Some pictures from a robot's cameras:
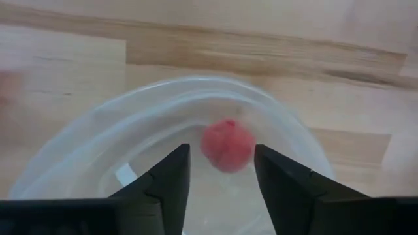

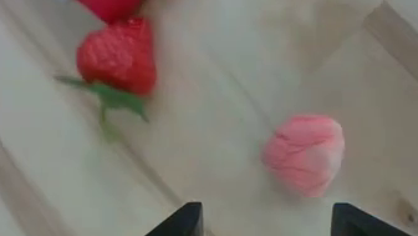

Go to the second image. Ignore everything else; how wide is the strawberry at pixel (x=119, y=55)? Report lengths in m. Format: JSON {"result_m": 0.030}
